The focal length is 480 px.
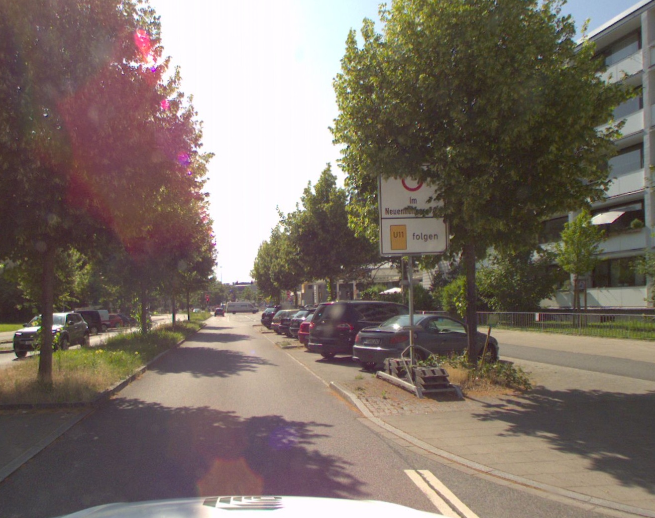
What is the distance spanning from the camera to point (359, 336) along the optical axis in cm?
1184

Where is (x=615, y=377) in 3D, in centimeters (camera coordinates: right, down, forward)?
(493, 212, 948)

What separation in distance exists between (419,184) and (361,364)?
16.5ft

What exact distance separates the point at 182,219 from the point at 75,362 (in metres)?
10.1

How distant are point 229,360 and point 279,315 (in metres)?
14.3

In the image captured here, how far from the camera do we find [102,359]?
9195 millimetres

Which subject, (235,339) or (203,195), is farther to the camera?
(235,339)

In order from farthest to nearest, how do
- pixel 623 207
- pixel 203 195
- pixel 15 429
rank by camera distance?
pixel 623 207 → pixel 203 195 → pixel 15 429

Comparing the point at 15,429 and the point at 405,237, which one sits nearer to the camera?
the point at 15,429

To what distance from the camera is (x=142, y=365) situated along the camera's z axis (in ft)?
34.2

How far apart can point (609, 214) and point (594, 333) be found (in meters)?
9.93

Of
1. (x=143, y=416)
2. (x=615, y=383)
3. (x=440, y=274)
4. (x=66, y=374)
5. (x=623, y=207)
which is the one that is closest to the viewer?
(x=143, y=416)

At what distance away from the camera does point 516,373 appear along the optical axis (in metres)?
9.31

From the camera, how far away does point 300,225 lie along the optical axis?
2000cm

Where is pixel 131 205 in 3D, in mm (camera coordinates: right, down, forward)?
(-3664, -983, 8546)

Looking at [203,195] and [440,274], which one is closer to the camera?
[203,195]

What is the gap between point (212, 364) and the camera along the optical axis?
11999mm

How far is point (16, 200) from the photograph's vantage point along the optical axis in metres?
7.03

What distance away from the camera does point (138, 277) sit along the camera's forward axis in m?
17.8

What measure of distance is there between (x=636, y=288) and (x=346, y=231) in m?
14.9

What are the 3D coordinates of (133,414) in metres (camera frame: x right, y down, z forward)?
(-2.73, 2.13, 6.18)

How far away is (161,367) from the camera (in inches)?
443

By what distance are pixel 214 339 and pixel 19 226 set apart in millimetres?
14640
